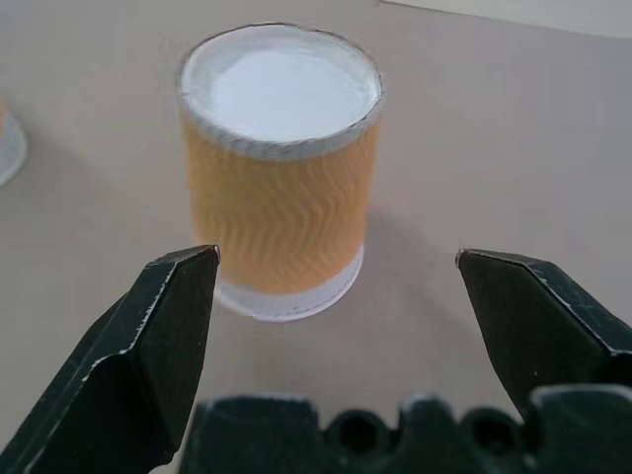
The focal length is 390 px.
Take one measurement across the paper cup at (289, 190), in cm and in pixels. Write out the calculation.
Actual span ≈ 10.4 cm
Opposite edges: (275, 24), (301, 317)
Apparent span = sqrt((301 - 275)^2 + (317 - 24)^2) = 294 px
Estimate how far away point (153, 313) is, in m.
0.063
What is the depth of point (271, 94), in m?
0.113
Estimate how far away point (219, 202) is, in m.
0.120
